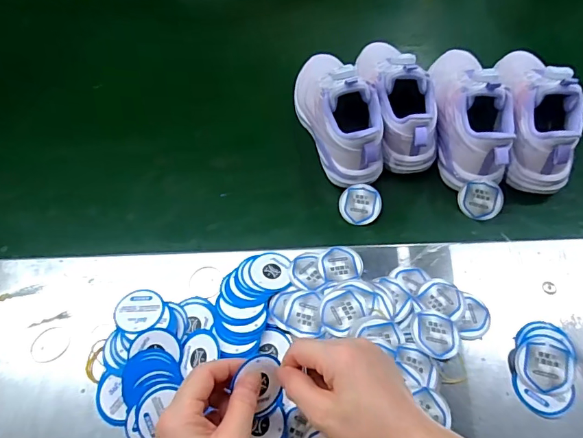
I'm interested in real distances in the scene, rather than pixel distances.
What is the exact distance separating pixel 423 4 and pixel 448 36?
7.3 cm

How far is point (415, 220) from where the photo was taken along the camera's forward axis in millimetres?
525

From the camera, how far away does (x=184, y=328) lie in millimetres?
428

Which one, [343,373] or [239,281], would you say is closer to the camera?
[343,373]

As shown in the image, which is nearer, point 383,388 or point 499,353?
point 383,388

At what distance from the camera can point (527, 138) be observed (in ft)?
1.619

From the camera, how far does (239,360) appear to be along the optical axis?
13.42 inches

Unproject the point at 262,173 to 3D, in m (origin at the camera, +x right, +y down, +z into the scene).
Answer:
(-0.038, -0.059, 0.567)

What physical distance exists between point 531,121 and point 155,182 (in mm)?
458

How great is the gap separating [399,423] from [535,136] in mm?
365

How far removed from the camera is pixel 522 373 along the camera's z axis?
0.399 m

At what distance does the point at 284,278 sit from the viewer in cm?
45.5

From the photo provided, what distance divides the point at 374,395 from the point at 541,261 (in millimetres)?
283

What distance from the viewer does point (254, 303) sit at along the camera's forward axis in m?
0.438

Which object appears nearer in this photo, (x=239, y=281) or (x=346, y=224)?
(x=239, y=281)

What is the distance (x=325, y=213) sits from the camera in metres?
0.536

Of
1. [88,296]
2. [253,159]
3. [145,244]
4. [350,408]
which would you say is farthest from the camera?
[253,159]

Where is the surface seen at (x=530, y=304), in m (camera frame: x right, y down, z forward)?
(0.242, 0.087, 0.442)

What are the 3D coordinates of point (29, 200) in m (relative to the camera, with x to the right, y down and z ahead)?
(-0.327, -0.023, 0.543)

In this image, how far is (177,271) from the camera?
0.469 meters

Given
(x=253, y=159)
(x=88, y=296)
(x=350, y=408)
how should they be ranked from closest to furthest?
1. (x=350, y=408)
2. (x=88, y=296)
3. (x=253, y=159)

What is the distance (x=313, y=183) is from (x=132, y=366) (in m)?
0.296

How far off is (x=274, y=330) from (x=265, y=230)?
0.446ft
